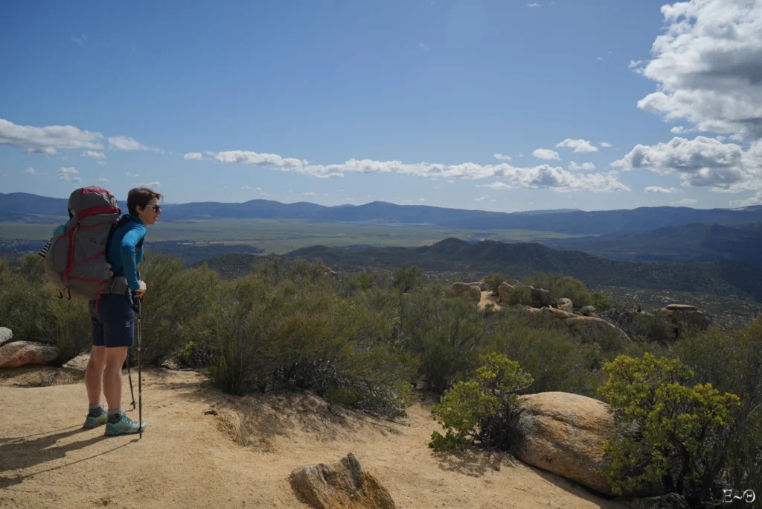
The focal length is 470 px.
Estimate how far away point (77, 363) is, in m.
6.410
